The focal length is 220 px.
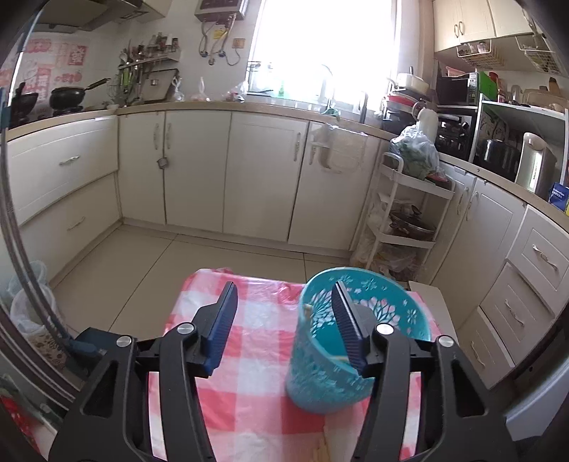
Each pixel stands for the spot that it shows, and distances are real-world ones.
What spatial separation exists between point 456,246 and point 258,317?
38.07 inches

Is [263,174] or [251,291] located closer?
[251,291]

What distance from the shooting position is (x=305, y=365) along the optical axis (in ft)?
0.522

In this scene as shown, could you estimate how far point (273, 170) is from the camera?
1046 millimetres

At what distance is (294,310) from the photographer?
1.193 feet

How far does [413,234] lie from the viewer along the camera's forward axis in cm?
89.9

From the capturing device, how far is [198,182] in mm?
1080

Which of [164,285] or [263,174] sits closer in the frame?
[164,285]

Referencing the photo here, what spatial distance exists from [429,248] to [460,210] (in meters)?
0.266

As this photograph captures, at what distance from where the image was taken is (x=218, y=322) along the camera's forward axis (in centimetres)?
8.3

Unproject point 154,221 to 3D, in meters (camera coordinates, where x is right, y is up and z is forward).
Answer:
(-0.796, 0.060, 1.197)

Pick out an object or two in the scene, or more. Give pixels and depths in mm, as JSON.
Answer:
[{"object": "tiled floor", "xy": [160, 270], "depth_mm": 962}, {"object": "basket", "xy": [320, 373], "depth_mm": 145}, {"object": "white trolley rack", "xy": [402, 220], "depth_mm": 911}]

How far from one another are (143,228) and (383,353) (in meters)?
1.506

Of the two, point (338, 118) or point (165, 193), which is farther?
point (165, 193)

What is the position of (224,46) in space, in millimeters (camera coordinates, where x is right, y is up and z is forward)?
(-422, 1324, 1116)

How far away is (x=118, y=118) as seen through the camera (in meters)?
0.867

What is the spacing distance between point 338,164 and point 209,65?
1229 millimetres

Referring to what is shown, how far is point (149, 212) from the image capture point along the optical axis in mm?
1166
